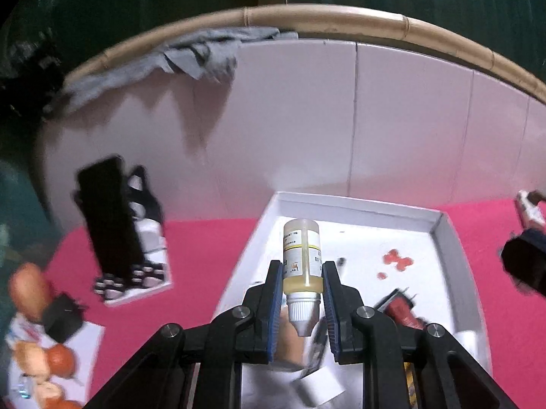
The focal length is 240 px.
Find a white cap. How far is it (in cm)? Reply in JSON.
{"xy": [302, 304], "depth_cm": 10.2}
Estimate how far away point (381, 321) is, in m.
0.071
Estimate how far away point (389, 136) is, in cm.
29.2
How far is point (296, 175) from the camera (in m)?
0.316
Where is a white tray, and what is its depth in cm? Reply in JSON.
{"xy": [359, 230], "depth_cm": 32.2}
